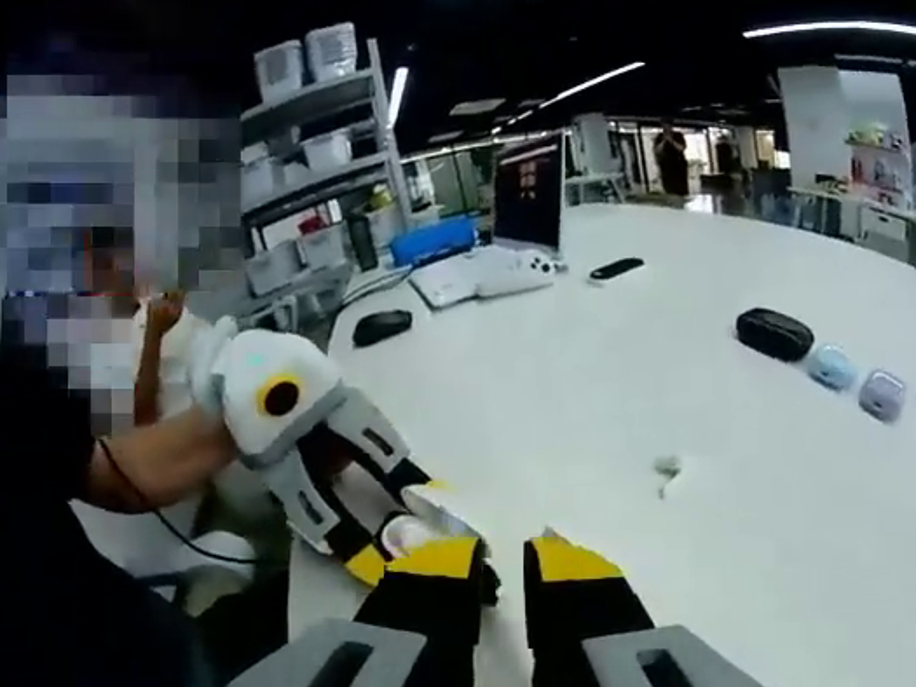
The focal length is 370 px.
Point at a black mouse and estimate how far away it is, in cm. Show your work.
Pixel: (381, 326)
Endpoints: (352, 337), (411, 313)
Size in the image = √((411 − 352)² + (337 − 313)²) = 64 px
Real size ≈ 9.7 cm
Depth = focal length × real size ÷ size in the image = 370 × 9.7 ÷ 64 = 56.1 cm
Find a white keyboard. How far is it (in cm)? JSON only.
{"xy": [480, 276], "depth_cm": 61.0}
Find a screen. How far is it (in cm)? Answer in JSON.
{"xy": [527, 194], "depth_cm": 70.3}
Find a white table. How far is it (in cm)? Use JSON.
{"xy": [803, 516], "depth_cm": 15.7}
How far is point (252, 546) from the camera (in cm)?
34.4
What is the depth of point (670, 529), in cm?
18.5
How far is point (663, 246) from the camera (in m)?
0.704
